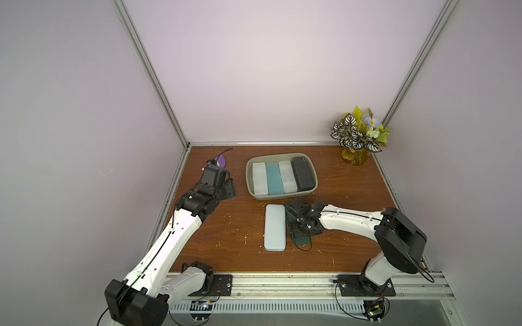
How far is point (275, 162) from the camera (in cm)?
111.5
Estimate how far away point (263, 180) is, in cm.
100.4
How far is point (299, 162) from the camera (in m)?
1.084
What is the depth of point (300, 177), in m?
1.022
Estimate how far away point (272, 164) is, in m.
1.098
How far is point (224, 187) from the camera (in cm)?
68.9
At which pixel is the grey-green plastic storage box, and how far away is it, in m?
(287, 174), 1.056 m
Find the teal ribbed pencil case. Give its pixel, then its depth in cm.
(275, 182), 103.5 cm
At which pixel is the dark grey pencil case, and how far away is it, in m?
(304, 179), 1.010 m
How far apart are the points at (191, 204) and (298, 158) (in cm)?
70.2
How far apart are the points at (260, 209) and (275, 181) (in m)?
0.170
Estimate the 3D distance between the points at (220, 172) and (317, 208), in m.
0.331
